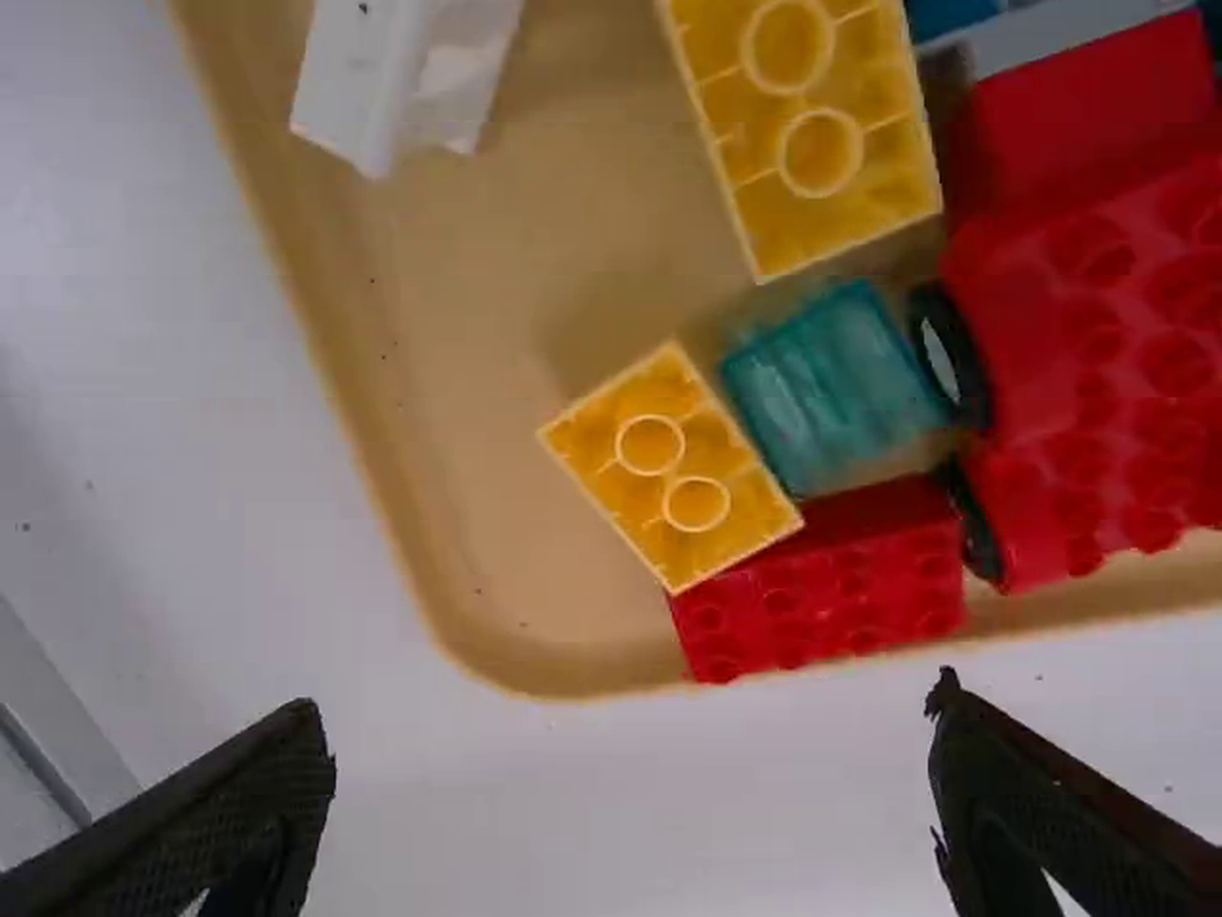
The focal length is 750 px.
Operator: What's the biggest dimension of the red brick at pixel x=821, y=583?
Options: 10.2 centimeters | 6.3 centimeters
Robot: 6.3 centimeters
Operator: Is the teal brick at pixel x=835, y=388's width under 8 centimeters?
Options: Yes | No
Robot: Yes
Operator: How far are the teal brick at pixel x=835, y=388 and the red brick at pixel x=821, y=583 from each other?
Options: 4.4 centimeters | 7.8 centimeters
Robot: 4.4 centimeters
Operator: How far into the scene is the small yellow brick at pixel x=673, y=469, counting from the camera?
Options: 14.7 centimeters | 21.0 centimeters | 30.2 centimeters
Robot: 14.7 centimeters
